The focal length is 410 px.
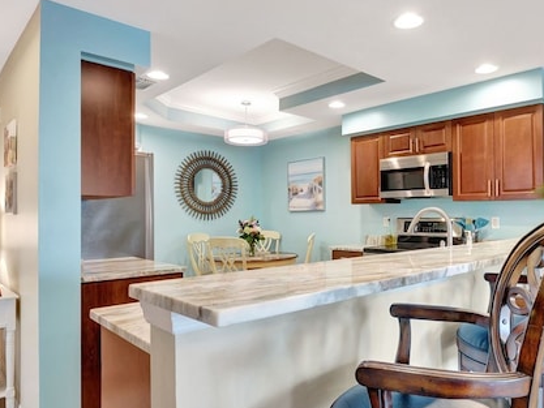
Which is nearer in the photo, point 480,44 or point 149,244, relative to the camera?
point 480,44

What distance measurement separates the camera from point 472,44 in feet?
8.60

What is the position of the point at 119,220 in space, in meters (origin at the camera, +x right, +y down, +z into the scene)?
(-1.60, 0.19, 4.61)

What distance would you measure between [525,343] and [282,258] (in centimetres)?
407

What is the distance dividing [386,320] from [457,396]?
2.47 ft

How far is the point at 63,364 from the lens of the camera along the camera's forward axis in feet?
7.50

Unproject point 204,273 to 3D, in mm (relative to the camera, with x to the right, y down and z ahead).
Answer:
(-812, 864, 5189)

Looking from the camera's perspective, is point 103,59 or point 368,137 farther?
point 368,137

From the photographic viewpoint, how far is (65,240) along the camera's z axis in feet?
7.56

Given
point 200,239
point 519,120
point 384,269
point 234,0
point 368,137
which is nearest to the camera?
point 384,269

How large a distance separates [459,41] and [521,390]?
8.17 ft

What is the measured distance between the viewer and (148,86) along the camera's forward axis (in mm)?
3692

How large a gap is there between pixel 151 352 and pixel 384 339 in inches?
31.6

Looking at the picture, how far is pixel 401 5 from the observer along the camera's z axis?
86.1 inches

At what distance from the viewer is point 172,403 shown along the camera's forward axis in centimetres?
94

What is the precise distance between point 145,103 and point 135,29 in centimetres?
197

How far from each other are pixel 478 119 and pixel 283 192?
313cm

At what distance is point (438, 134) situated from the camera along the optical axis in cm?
373

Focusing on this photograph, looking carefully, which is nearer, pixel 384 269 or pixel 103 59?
pixel 384 269

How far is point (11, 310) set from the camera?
2.65m

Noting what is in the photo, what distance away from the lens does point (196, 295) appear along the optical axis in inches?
34.9

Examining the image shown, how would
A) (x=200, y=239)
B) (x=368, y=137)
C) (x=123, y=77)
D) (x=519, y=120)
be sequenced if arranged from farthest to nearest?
(x=200, y=239), (x=368, y=137), (x=519, y=120), (x=123, y=77)

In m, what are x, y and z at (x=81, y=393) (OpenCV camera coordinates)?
(-1.02, 1.04, 2.36)
